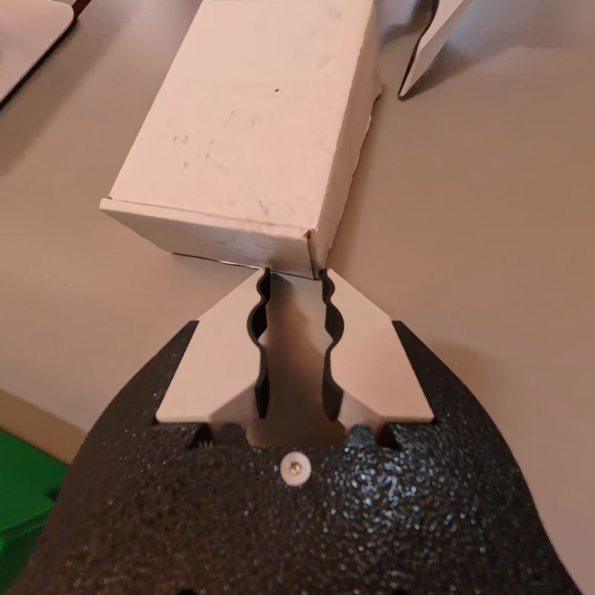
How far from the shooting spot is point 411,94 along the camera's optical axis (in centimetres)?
18.3

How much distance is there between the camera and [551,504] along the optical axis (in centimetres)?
11.2

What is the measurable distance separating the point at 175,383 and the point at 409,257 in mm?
139

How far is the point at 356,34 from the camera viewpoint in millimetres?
129

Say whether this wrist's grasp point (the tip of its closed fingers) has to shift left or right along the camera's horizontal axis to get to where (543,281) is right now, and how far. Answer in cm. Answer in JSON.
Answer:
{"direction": "right", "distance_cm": 13.5}

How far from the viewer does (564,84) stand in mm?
168

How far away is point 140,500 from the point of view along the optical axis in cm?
4.5

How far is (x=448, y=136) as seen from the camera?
6.67 inches

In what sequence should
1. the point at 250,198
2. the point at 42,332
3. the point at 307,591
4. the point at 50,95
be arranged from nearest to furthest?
the point at 307,591 < the point at 250,198 < the point at 42,332 < the point at 50,95

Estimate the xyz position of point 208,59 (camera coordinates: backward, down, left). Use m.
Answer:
(-0.139, -0.132, 0.049)

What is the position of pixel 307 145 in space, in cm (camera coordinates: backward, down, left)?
(-11.6, -7.1, -0.5)

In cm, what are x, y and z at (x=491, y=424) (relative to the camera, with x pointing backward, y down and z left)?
(-6.2, 3.1, -4.8)

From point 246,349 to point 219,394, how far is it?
1.8 centimetres

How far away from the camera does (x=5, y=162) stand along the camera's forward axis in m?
0.218

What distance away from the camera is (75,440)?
0.482 feet

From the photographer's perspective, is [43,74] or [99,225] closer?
[99,225]

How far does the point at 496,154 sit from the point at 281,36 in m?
0.148

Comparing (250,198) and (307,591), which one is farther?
(250,198)

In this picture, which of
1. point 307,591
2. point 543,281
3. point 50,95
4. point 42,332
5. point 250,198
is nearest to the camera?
point 307,591

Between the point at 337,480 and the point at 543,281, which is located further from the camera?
the point at 543,281

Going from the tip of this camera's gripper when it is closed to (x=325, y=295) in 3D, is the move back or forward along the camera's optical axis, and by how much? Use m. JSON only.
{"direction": "back", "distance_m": 0.025}

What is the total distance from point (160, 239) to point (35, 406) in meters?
0.132

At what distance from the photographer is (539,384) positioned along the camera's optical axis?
125mm

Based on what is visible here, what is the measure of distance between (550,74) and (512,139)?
0.062 meters

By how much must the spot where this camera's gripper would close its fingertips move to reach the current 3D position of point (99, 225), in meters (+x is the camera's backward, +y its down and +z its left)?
(-0.035, -0.039, 0.148)

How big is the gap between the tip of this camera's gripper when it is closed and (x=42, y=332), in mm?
177

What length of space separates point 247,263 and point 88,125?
20.9cm
